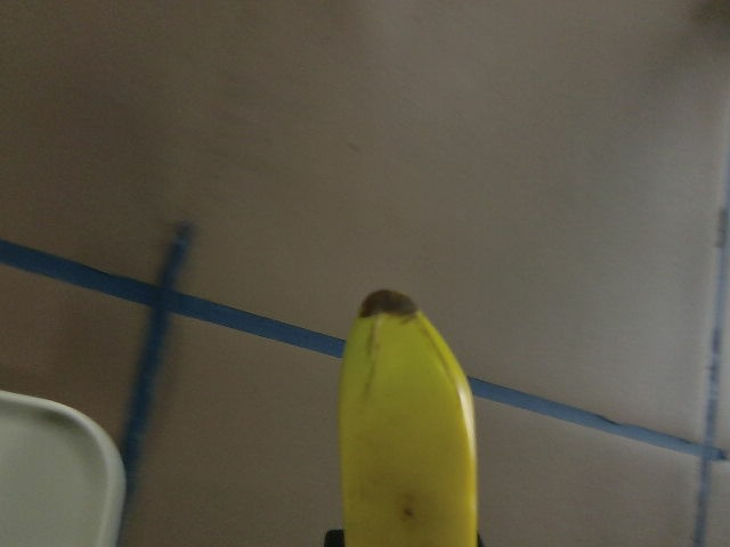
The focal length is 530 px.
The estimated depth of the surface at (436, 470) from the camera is 125 millimetres.
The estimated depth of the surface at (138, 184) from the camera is 257 millimetres.
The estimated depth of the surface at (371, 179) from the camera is 316 millimetres.
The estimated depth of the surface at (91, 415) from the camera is 246 millimetres.
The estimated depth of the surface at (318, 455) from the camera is 297 millimetres.
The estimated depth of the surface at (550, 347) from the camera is 380 millimetres.
